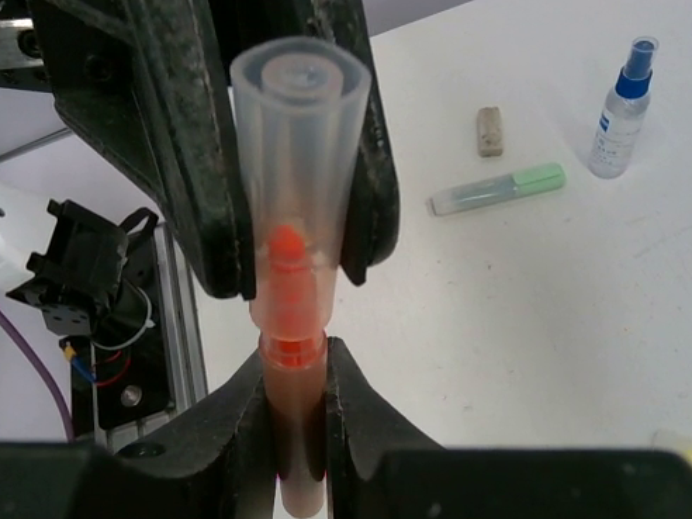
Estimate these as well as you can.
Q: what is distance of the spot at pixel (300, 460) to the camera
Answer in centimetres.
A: 11
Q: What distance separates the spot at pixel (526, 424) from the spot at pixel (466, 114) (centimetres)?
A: 32
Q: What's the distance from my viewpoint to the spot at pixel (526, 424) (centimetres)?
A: 41
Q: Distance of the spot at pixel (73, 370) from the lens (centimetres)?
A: 50
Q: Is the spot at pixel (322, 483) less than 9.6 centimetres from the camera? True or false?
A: false
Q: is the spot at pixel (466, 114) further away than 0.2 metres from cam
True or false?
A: true
